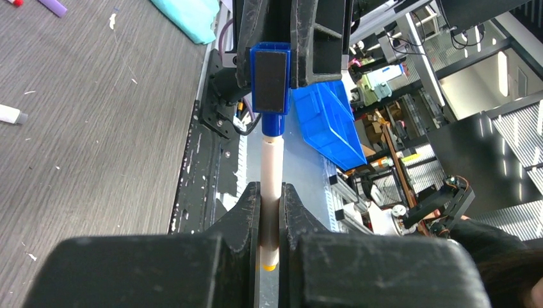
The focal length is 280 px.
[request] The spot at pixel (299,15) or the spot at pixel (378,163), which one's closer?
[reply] the spot at pixel (299,15)
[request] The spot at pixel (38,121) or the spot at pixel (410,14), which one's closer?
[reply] the spot at pixel (38,121)
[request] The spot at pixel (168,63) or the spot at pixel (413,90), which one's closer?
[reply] the spot at pixel (168,63)
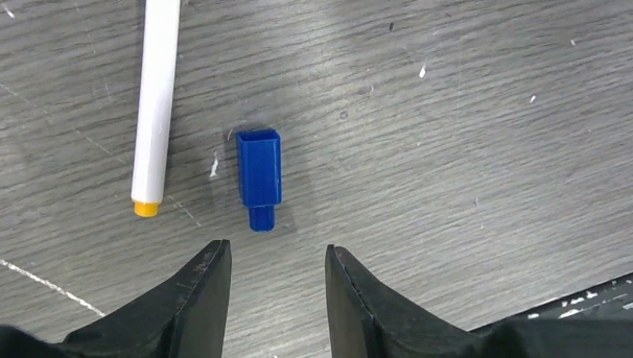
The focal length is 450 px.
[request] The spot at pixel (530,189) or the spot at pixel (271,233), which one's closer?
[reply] the spot at pixel (271,233)
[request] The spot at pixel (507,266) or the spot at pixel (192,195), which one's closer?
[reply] the spot at pixel (192,195)
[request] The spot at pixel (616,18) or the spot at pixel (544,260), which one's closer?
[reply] the spot at pixel (616,18)
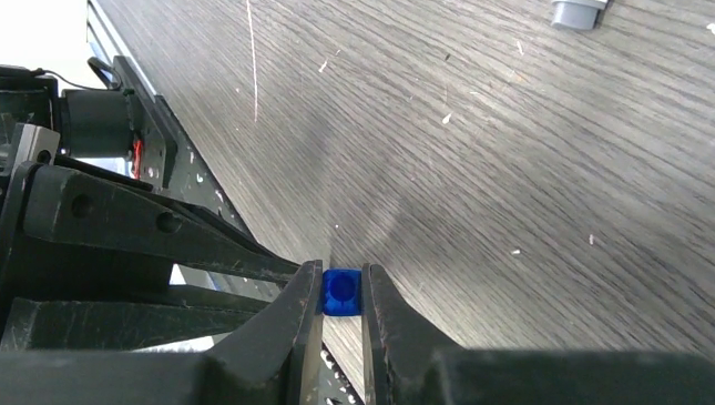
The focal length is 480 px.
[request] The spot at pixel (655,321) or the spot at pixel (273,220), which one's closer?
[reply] the spot at pixel (655,321)
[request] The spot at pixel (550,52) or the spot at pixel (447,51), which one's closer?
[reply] the spot at pixel (550,52)
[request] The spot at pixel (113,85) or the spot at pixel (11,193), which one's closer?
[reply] the spot at pixel (11,193)
